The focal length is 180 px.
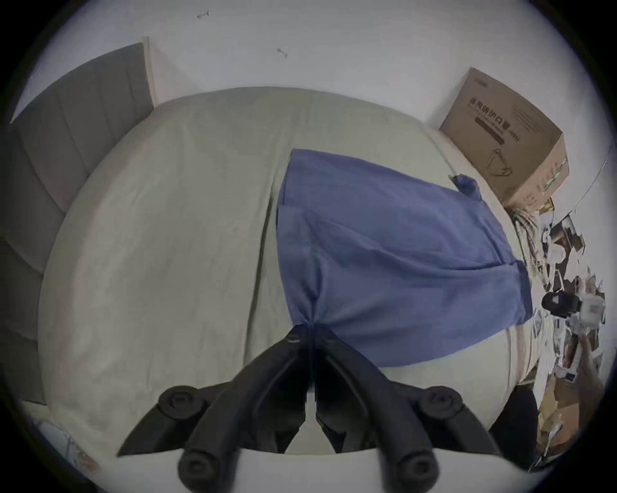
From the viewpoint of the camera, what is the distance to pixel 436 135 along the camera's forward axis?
0.623 meters

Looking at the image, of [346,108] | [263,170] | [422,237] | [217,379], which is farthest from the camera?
[346,108]

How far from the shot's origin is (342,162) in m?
0.302

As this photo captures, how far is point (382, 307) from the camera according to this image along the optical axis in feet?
0.549

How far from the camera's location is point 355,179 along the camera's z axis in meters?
0.257

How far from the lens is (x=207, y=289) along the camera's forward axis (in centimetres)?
17.0

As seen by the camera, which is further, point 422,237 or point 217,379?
point 422,237

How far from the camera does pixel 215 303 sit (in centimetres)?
16.5

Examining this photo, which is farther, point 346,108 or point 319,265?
point 346,108

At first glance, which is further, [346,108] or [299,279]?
[346,108]

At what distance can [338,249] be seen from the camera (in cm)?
19.1

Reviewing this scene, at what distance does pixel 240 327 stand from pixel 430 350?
20.5cm

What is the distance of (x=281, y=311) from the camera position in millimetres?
174

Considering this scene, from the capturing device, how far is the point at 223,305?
0.546 ft

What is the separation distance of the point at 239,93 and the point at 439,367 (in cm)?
89.6

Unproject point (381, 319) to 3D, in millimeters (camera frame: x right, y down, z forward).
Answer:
(71, 71, 162)

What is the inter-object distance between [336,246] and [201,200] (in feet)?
0.637

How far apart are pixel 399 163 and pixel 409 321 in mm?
346

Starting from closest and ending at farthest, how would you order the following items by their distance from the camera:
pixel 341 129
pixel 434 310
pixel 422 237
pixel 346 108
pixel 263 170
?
pixel 434 310
pixel 422 237
pixel 263 170
pixel 341 129
pixel 346 108

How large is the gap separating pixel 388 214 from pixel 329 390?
22.4 cm

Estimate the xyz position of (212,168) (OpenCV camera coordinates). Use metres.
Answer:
(-0.160, -0.130, 0.258)

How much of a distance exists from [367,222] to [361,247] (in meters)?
0.044

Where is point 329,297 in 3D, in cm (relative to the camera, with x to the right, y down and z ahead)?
(1.9, 4.7, 16.6)
